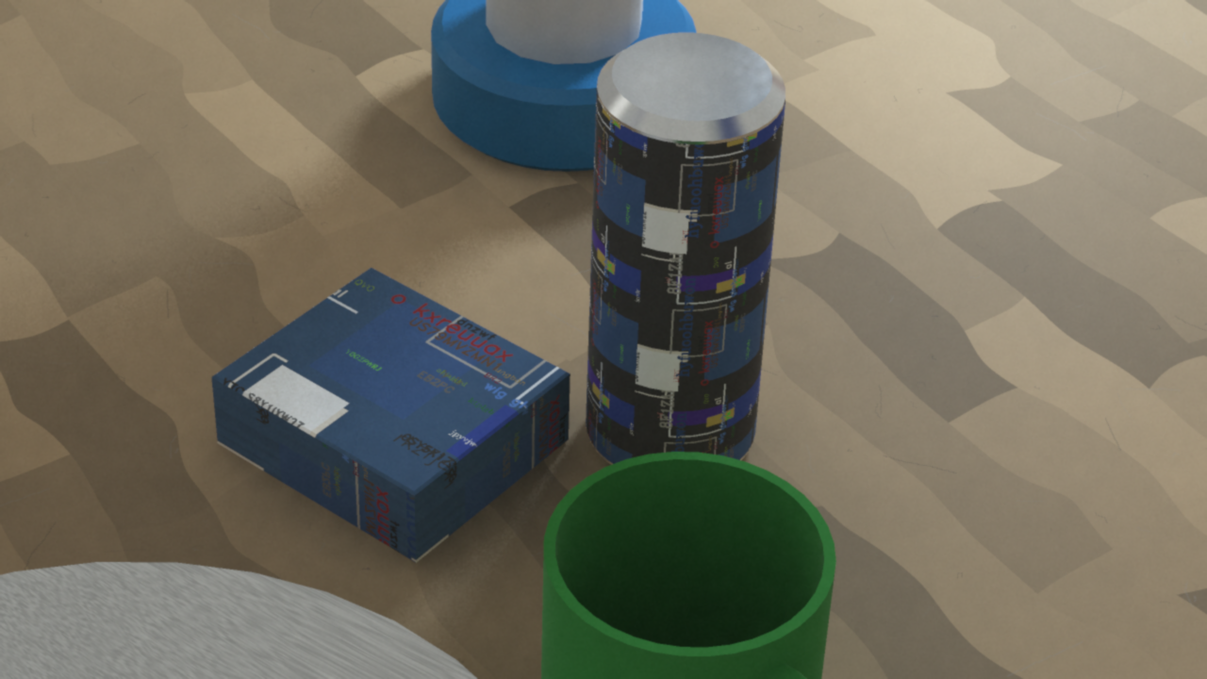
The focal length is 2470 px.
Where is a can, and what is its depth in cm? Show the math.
Pixel: (681, 245)
Edges: (591, 246), (771, 252)
Size in pixels = √((771 - 591)² + (252 - 246)²) = 180 px
Actual size ≈ 5.2 cm
Depth = focal length × actual size / size in pixels = 2470 × 5.2 / 180 = 71.4 cm
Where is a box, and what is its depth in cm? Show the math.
Pixel: (392, 411)
Edges: (272, 335), (515, 481)
Size in pixels = √((515 - 272)² + (481 - 335)²) = 283 px
Actual size ≈ 8.8 cm
Depth = focal length × actual size / size in pixels = 2470 × 8.8 / 283 = 76.8 cm
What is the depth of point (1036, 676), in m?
0.700
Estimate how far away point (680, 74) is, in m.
0.691
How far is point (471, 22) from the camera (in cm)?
89.4
